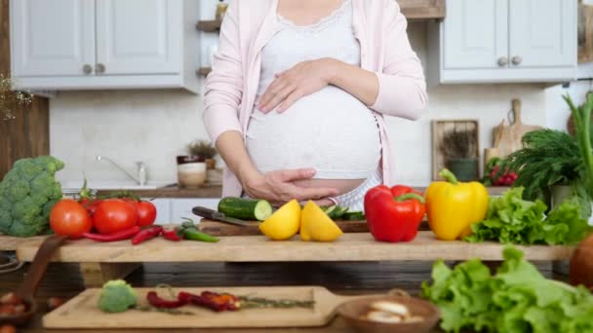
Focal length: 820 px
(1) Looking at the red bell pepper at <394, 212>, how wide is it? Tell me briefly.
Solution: Somewhere near 8.2 cm.
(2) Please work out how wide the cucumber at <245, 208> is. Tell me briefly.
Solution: Something like 3.2 cm.
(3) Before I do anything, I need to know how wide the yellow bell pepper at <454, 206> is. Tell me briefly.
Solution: It measures about 8.6 cm.
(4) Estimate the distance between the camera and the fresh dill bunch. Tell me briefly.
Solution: I'd say 119.6 cm.
